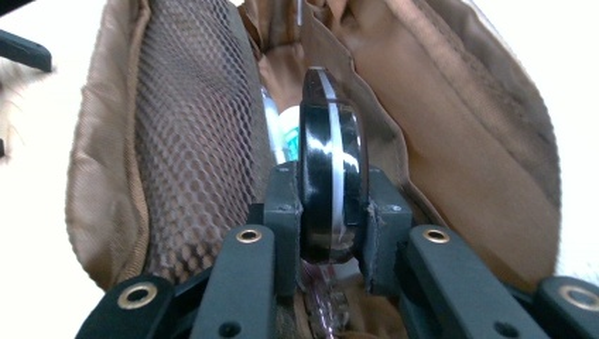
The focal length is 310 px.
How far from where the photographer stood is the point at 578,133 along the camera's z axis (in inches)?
6.54

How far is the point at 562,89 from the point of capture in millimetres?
183

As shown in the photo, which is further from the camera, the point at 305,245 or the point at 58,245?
the point at 58,245

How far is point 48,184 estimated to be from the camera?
20.9 centimetres

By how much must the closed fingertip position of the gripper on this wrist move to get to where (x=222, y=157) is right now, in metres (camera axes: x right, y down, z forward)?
(-0.039, -0.013, 0.009)

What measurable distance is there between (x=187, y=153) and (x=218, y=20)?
0.276 feet

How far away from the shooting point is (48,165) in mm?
219

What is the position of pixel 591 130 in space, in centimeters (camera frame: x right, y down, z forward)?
(15.9, -2.2, 16.6)

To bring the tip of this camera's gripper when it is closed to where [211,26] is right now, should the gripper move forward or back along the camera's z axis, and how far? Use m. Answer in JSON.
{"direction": "forward", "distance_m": 0.043}

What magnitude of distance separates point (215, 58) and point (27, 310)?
0.17 metres

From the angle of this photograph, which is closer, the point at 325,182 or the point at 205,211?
the point at 325,182

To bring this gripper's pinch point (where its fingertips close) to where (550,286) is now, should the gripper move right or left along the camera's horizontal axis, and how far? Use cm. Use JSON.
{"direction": "right", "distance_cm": 4.0}

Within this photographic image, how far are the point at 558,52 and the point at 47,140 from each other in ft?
1.21

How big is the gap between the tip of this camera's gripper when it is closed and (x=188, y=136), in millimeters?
56

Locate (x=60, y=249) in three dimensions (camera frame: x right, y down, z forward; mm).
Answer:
(-141, 47, 181)

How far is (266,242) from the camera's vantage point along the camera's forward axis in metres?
0.07

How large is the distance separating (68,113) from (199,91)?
0.597 ft

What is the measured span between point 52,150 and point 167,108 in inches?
6.55

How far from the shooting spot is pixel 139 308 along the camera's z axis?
55 mm

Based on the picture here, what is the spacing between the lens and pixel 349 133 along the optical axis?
84 mm

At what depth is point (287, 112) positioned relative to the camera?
20.1 cm

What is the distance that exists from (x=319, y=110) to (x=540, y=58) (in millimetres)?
196

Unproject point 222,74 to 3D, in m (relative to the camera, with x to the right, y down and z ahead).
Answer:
(-0.036, -0.046, 0.146)

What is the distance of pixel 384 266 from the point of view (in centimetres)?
7.9

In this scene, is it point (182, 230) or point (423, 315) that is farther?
point (182, 230)

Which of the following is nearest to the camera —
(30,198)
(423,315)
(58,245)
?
(423,315)

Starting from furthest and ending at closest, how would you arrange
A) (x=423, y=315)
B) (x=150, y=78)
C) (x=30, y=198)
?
(x=30, y=198) → (x=150, y=78) → (x=423, y=315)
